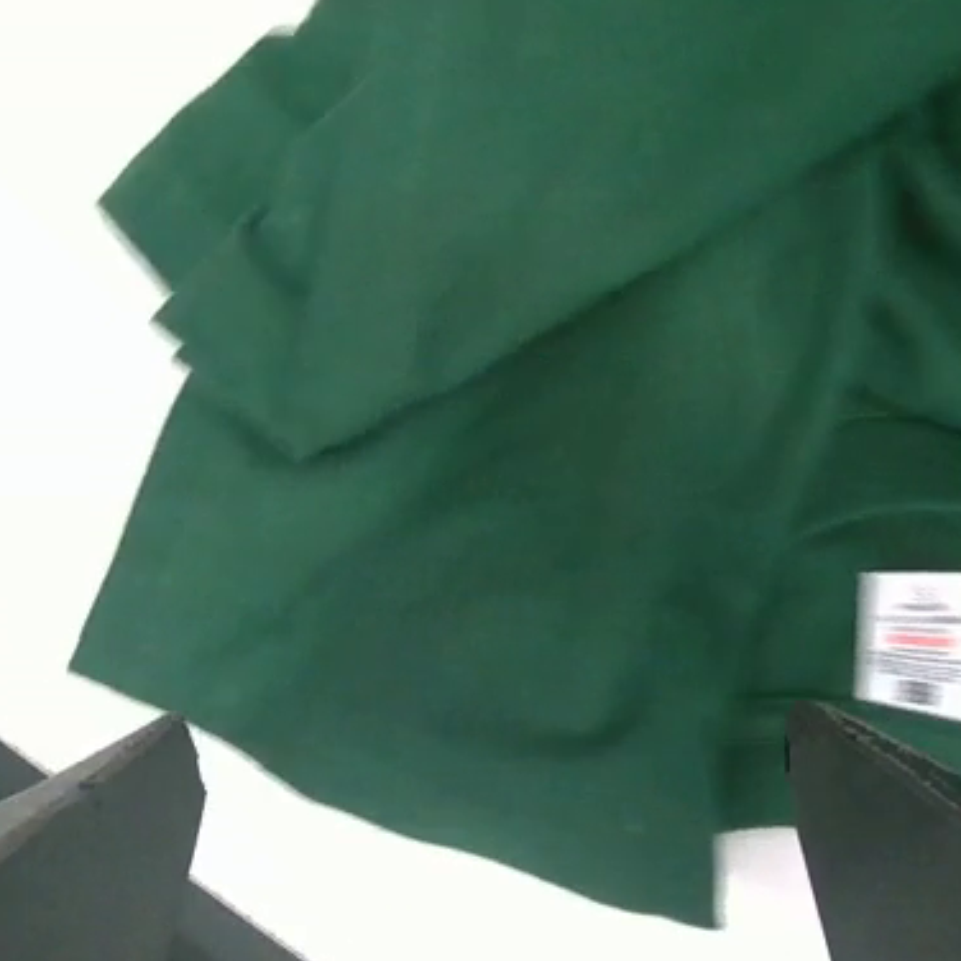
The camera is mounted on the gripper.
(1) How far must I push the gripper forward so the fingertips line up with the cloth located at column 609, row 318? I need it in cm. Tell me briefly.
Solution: About 11.3 cm.
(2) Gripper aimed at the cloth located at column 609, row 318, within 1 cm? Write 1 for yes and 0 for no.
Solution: 0
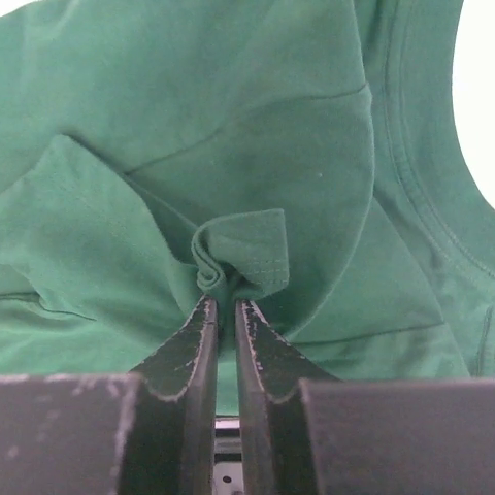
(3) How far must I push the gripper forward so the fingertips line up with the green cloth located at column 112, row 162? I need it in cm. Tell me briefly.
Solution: About 8.7 cm.
